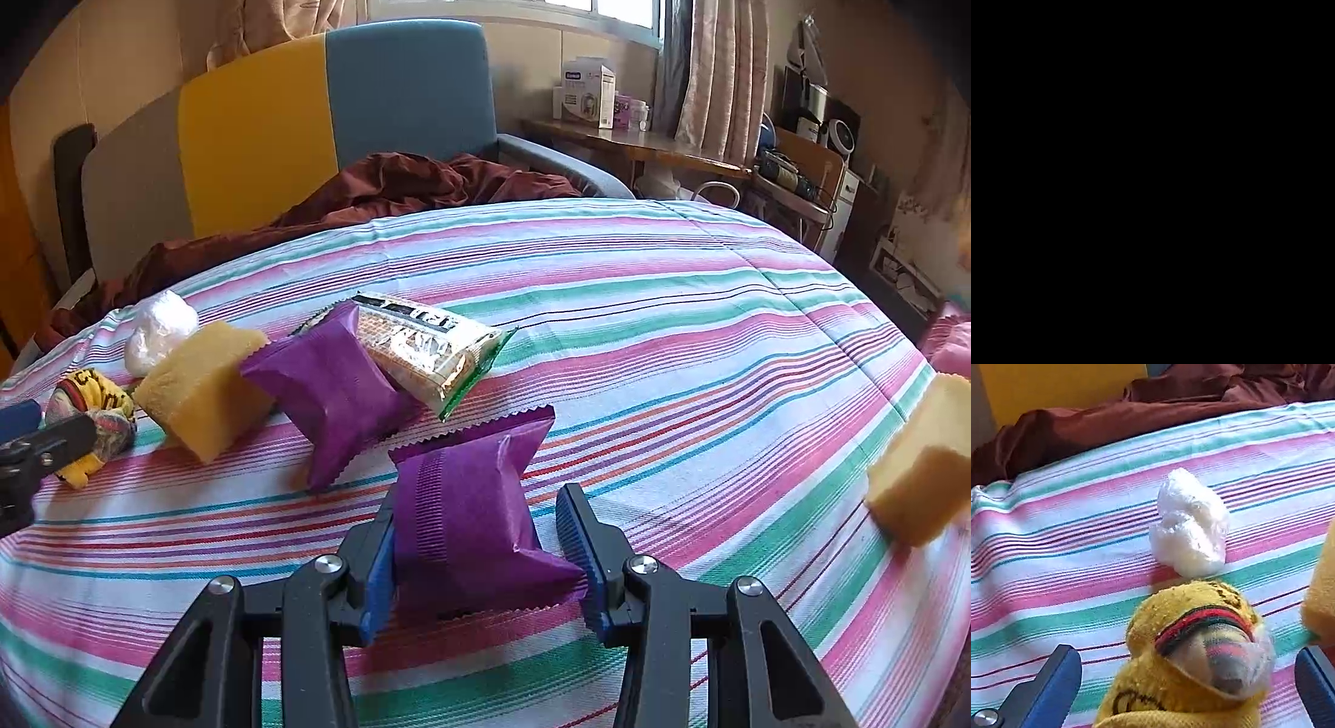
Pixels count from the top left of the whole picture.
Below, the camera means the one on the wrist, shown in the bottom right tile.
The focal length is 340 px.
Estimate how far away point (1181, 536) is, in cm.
17.2
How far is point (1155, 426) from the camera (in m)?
0.316
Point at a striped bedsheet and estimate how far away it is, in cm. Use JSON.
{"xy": [974, 612], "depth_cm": 18.5}
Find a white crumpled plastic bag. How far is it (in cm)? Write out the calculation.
Position in the image: (1190, 529)
Opposite edges: (1156, 521), (1227, 528)
Apparent span = sqrt((1227 - 1156)^2 + (528 - 521)^2) = 71 px
Real span ≈ 3.9 cm
Distance from the camera = focal length * real span / apparent span = 340 * 3.9 / 71 = 18.7 cm
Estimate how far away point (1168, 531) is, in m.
0.174
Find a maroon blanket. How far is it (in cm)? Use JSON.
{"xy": [1250, 374], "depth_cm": 45.7}
